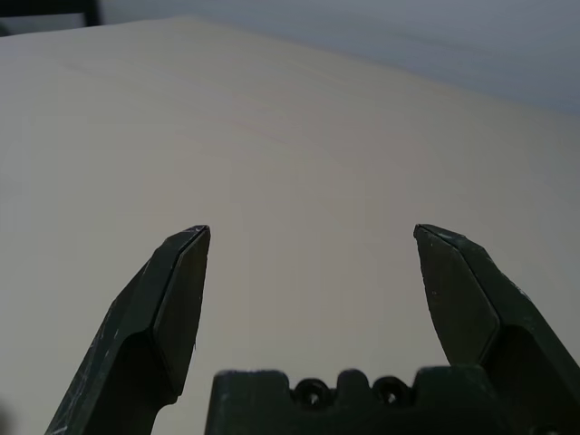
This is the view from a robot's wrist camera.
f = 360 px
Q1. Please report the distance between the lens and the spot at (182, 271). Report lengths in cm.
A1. 9.3 cm

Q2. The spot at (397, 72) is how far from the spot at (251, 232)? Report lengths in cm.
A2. 76.7 cm

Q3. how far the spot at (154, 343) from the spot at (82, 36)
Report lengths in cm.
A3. 98.4 cm

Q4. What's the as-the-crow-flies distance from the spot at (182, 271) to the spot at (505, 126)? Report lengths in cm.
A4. 74.5 cm

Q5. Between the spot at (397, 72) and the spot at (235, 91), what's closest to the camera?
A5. the spot at (235, 91)

